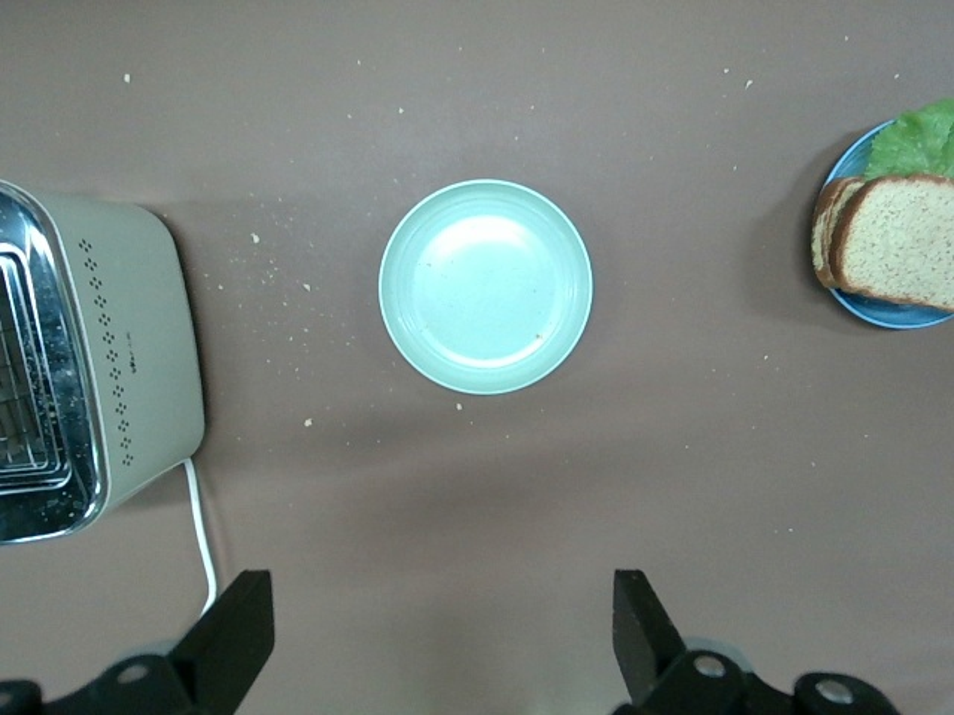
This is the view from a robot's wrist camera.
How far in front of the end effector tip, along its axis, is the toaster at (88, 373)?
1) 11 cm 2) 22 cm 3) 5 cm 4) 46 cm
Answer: 2)
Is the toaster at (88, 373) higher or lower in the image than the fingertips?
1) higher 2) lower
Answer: 1)
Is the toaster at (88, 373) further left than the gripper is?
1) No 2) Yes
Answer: 2)
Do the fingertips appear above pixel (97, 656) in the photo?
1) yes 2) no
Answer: 1)
